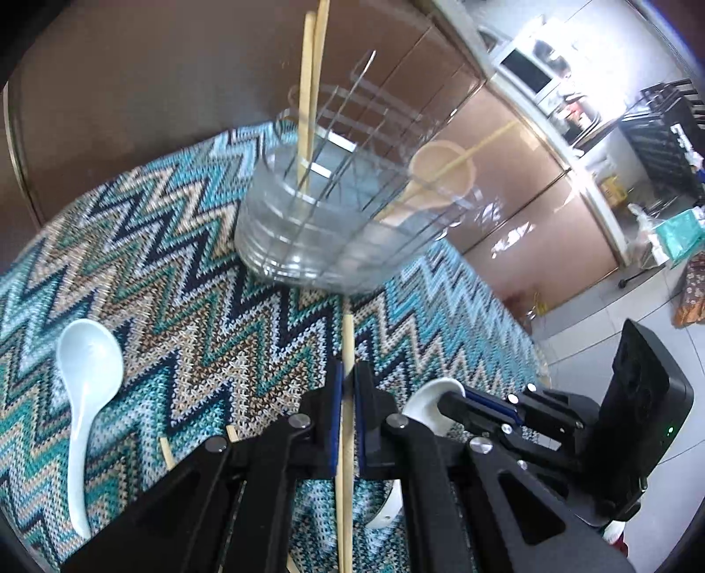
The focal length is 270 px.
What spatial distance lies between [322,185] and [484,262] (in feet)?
3.645

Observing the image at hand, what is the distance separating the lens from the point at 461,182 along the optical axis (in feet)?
0.569

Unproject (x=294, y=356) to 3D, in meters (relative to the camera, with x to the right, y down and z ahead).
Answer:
(-0.039, 0.044, 0.191)

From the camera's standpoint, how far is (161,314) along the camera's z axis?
152 millimetres

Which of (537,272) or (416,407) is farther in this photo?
(537,272)

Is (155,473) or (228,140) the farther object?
(228,140)

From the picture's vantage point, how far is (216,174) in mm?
225

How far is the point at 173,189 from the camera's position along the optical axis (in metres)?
0.193

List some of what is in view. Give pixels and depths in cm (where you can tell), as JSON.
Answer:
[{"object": "wooden chopstick", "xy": [348, 348]}, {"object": "clear glass utensil holder", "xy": [335, 212]}, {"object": "zigzag mat", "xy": [198, 309], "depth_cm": 16.8}]

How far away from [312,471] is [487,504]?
0.049 m

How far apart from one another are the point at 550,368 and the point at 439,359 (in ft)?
3.338

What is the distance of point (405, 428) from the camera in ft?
0.250

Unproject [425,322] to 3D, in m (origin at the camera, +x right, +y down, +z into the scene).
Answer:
(0.082, 0.027, 0.280)

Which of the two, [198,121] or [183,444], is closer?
[183,444]

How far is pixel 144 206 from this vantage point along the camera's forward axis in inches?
6.82

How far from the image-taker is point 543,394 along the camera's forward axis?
15.7 cm

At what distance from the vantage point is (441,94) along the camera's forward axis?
0.587m

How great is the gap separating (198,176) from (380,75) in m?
0.381
